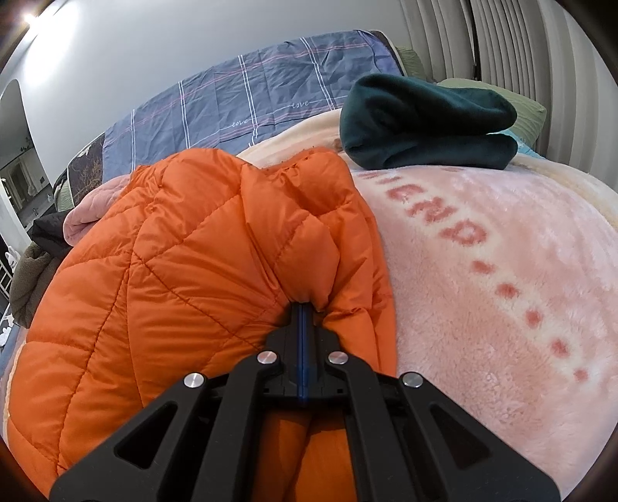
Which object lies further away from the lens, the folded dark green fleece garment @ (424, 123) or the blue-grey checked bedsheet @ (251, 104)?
the blue-grey checked bedsheet
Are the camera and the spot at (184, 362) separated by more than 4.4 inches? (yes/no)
no
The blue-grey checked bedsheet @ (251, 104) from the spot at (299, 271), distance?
97.0 centimeters
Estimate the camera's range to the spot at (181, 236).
10.2 centimeters
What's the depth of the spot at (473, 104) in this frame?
18.8 centimeters
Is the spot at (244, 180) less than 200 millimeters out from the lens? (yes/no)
yes
